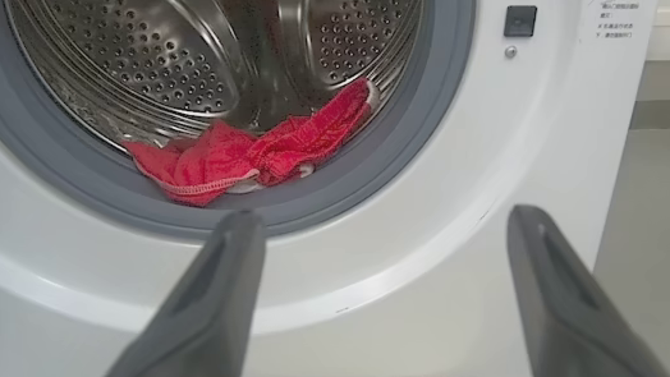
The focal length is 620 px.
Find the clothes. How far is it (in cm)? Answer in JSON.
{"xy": [249, 152], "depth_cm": 51.2}
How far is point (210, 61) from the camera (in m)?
0.78
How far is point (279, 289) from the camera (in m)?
0.51
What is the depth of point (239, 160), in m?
0.51
